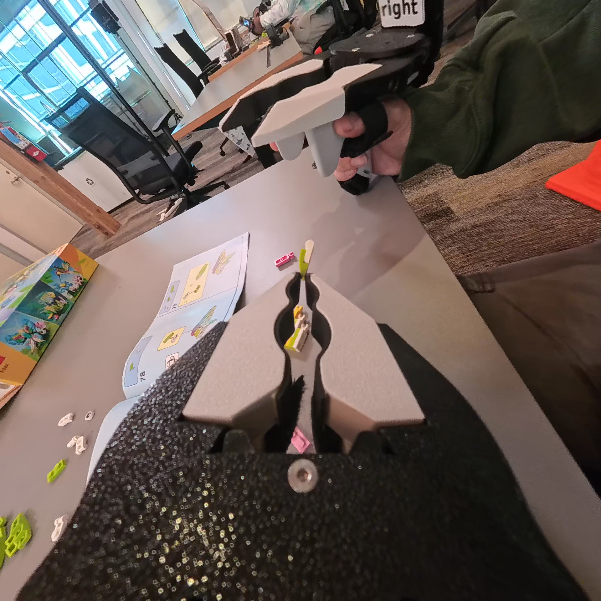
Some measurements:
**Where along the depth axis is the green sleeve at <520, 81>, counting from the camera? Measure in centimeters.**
19.8 cm

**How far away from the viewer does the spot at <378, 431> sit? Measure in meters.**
0.062 m

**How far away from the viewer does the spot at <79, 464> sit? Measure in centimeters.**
22.3 cm

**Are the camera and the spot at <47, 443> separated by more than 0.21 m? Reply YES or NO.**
YES

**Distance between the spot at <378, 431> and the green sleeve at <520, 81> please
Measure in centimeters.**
29.0 cm

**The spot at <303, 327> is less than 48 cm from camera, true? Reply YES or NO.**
YES

